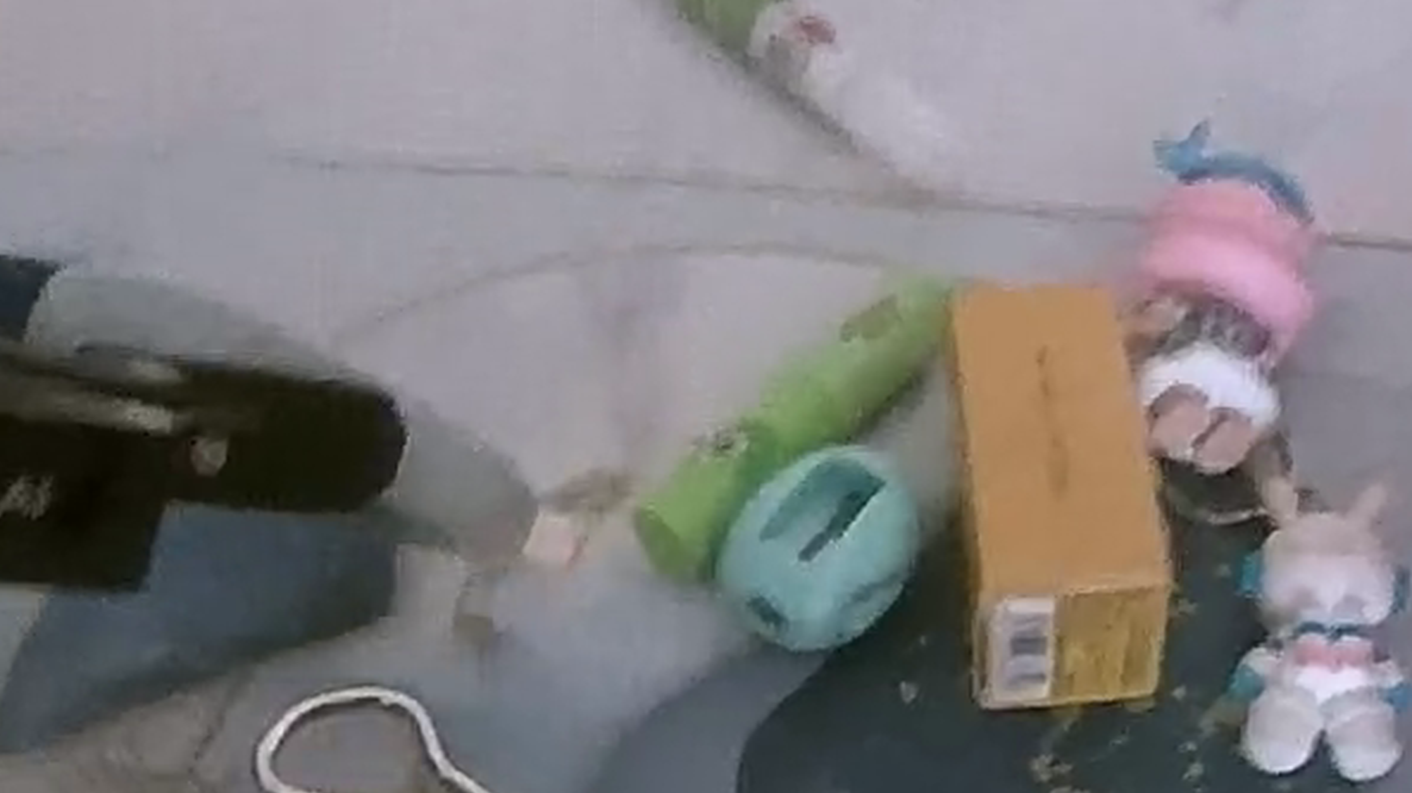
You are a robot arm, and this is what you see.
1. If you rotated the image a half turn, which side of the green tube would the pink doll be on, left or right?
Left.
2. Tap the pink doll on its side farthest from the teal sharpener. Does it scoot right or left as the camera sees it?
Left.
